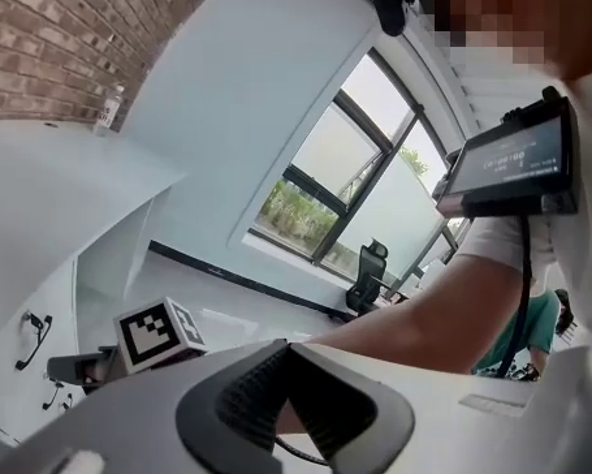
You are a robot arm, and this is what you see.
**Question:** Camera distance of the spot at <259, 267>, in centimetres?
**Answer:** 179.2 centimetres

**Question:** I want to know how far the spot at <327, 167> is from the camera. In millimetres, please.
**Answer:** 1977 millimetres

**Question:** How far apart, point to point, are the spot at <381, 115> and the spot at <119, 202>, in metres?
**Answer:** 2.445 metres

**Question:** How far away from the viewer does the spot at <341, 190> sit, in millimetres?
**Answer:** 2136 millimetres

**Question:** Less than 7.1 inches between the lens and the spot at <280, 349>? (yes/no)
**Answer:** yes

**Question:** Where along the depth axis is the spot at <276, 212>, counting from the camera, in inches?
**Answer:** 78.2 inches

